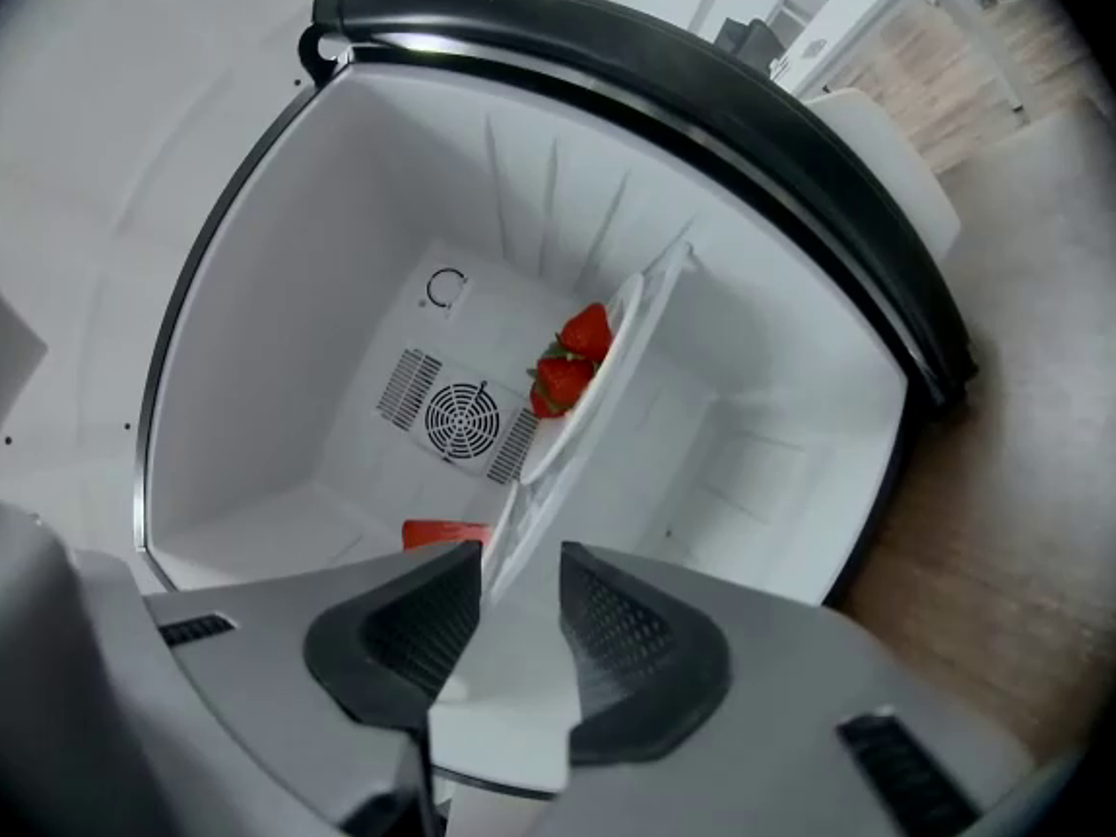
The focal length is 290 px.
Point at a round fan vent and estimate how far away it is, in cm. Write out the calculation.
Location: (462, 418)
Edge pixels: (461, 383), (461, 459)
Span in pixels = 459 - 383 = 76 px
Physical span ≈ 8.4 cm
Distance from the camera = focal length * physical span / span in pixels = 290 * 8.4 / 76 = 32.1 cm
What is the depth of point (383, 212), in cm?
22.4
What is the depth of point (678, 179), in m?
0.110
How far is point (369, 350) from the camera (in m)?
0.316
